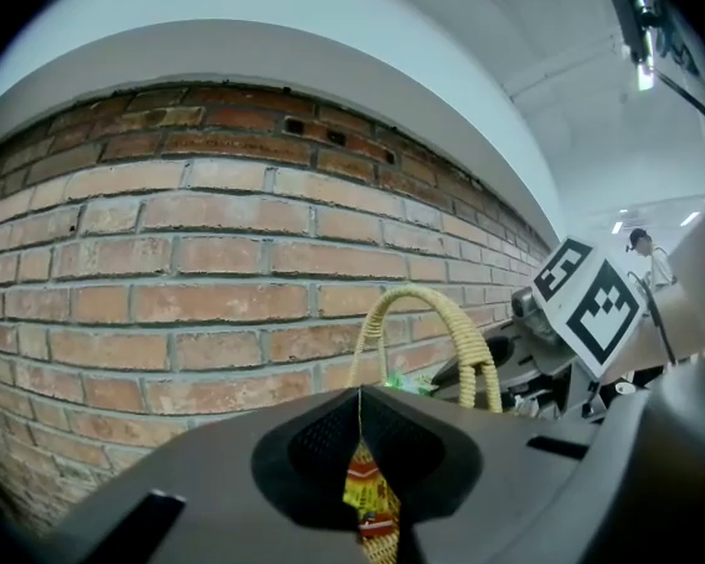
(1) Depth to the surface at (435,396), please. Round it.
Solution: Roughly 15 cm.
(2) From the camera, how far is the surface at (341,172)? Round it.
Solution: I'd estimate 30 cm.
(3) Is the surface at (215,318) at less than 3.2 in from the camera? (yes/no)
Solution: no
